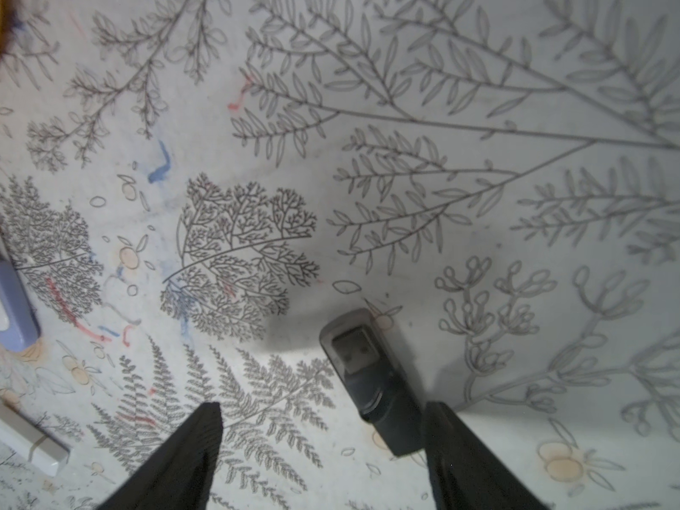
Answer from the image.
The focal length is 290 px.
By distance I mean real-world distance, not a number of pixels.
What's the distance between point (433, 435) and point (257, 23)?
Answer:
12.3 centimeters
What's the distance between point (137, 121) and point (293, 148)?
Answer:
5.6 centimeters
What's the distance between point (72, 176) and point (35, 361)?
Answer:
11.1 centimeters
When you look at this picture and think about how far things are from the camera, which would you say is nearer, point (257, 23) or point (72, 176)?
Answer:
point (257, 23)
What depth does the camera see point (433, 435) at?
Answer:
9.1 centimeters
How far into the scene is point (35, 361), counting from the camera?
Answer:
14.4 centimeters
How far back from the lens is point (375, 19)?
Answer:
7.2 centimeters
i need the depth for point (137, 121)
Answer:
9.1 centimeters
